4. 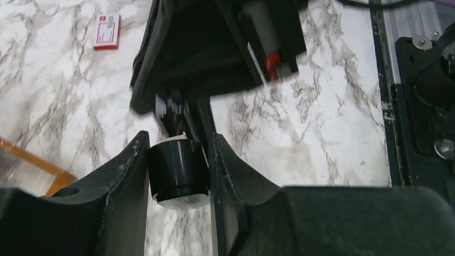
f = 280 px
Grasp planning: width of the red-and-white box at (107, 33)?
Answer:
3.7 centimeters.
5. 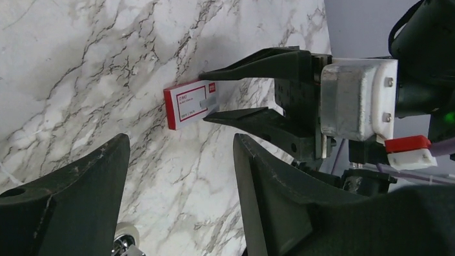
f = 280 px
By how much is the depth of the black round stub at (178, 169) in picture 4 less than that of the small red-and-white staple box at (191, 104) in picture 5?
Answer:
15.5 centimeters.
